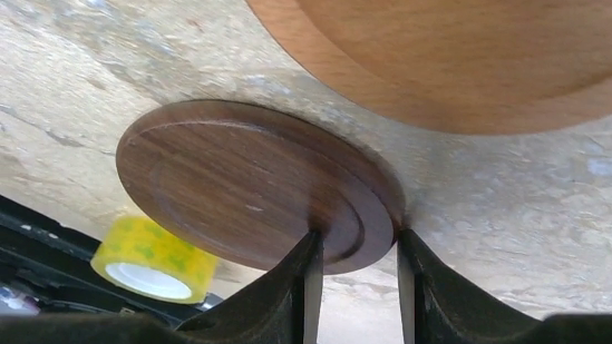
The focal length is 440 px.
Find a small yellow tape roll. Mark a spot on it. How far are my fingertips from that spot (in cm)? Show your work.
Where the fingertips would meet: at (359, 237), depth ≈ 15.0 cm
Small yellow tape roll: at (141, 257), depth ≈ 16.9 cm
Ahead = object depth - fingertip depth = 16.9 - 15.0 = 1.9 cm
Right of the fingertips ≈ -8.5 cm
Down from the fingertips ≈ 1.0 cm
Straight-line distance = sqrt(ahead^2 + right^2 + down^2) = sqrt(1.9^2 + (-8.5)^2 + 1.0^2) = 8.8 cm
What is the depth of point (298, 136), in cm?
11.0
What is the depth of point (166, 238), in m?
0.17
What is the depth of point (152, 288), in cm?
19.1
